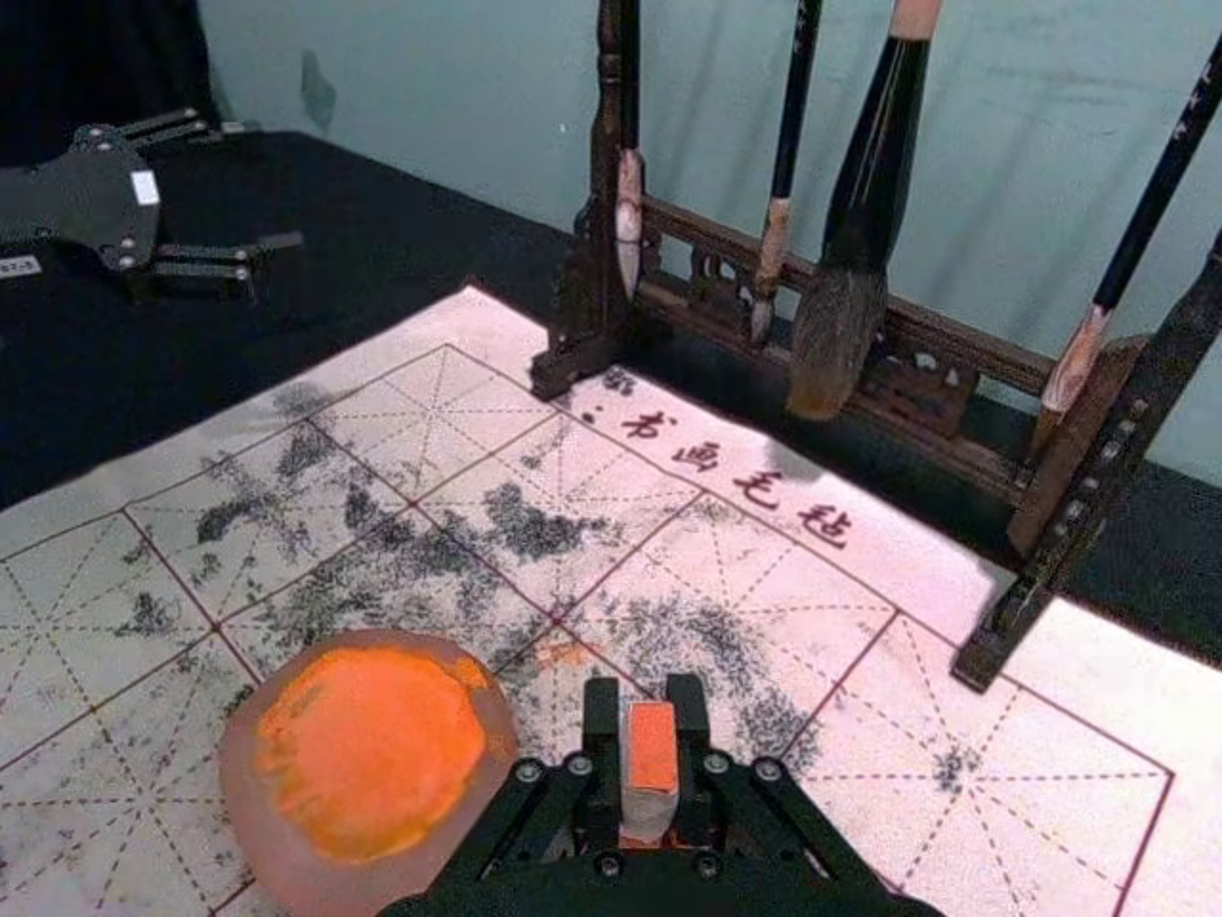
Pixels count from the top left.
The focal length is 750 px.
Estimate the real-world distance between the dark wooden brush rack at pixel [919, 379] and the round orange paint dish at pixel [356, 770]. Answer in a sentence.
Measured point to point, the dark wooden brush rack at pixel [919, 379] and the round orange paint dish at pixel [356, 770] are 250 millimetres apart.
